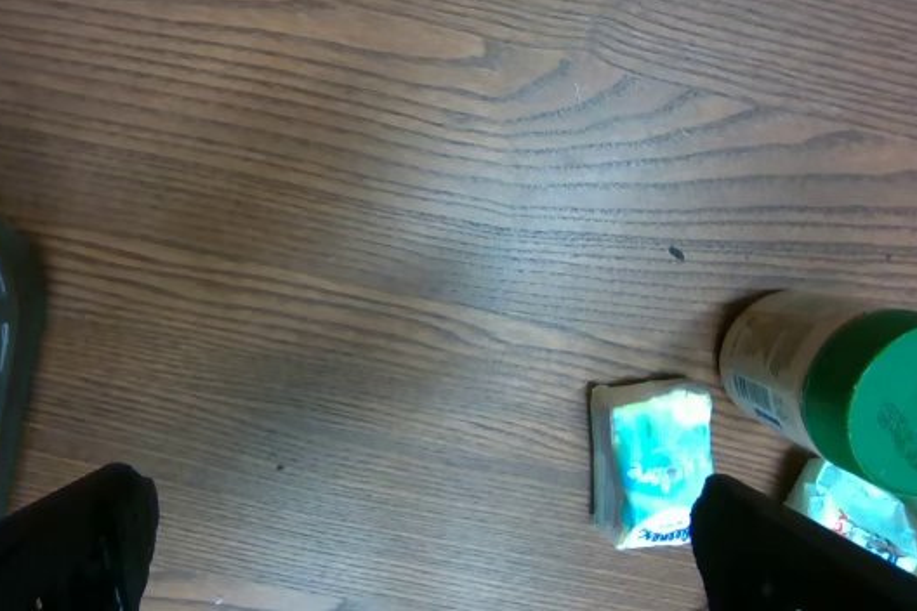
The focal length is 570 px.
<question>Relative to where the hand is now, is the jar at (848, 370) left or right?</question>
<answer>right</answer>
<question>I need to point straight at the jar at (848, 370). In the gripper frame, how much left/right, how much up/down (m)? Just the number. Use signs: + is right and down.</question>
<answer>(0.153, 0.038)</answer>
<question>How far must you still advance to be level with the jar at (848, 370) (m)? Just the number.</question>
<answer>0.097</answer>
